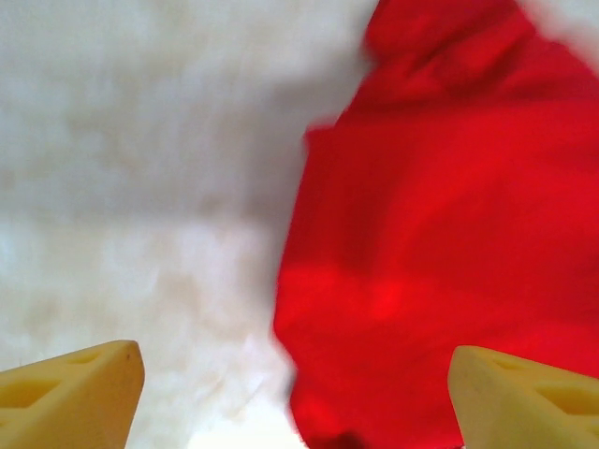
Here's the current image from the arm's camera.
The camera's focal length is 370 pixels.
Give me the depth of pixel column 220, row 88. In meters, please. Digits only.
0.229
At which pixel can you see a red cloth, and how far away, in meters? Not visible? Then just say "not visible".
column 440, row 243, 0.185 m
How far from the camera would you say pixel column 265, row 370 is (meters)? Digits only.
0.217
